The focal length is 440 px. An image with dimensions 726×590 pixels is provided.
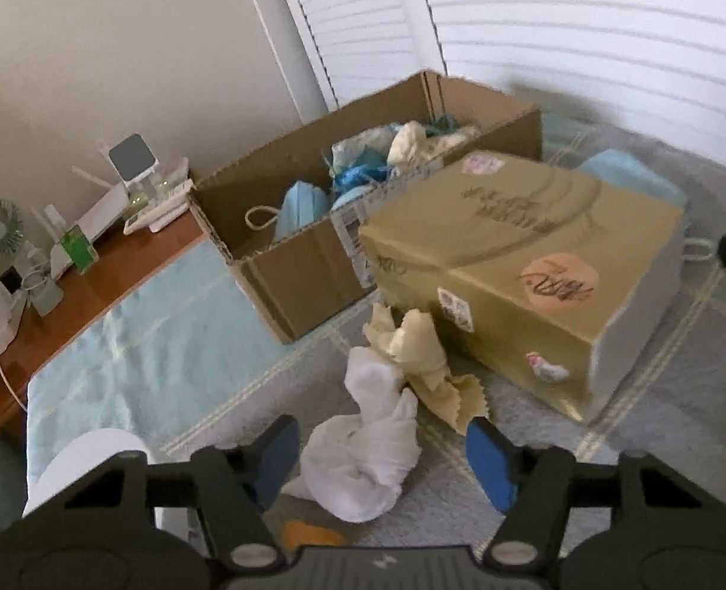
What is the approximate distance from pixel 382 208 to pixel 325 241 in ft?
0.115

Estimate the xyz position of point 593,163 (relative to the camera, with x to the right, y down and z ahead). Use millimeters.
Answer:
(144, -86, 245)

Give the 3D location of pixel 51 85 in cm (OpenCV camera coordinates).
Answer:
(-60.3, -41.3, 62.8)

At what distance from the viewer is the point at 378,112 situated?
354 millimetres

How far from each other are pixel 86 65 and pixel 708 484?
100.5 cm

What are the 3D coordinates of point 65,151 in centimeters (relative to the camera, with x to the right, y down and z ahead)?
(-58.8, -29.1, 70.0)

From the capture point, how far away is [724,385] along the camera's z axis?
15.0 cm

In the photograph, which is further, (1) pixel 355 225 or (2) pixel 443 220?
(1) pixel 355 225

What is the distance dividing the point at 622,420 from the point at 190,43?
93.6 centimetres

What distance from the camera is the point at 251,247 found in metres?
0.339

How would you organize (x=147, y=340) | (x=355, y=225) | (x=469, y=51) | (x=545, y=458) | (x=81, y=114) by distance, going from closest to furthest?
(x=545, y=458) → (x=355, y=225) → (x=147, y=340) → (x=469, y=51) → (x=81, y=114)

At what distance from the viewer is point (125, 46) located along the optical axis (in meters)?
0.679

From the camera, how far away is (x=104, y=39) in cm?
64.8

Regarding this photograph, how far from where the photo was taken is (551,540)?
0.191 ft

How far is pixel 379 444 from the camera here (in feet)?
0.547

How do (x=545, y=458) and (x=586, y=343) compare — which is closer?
(x=545, y=458)

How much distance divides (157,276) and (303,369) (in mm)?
223

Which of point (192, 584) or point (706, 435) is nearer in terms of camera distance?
point (192, 584)

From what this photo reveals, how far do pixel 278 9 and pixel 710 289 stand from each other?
36.27 inches

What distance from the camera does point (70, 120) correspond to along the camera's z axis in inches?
26.83

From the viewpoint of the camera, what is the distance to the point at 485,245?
0.177 meters

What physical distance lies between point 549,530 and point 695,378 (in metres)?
0.156

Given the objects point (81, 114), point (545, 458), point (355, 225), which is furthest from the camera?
point (81, 114)
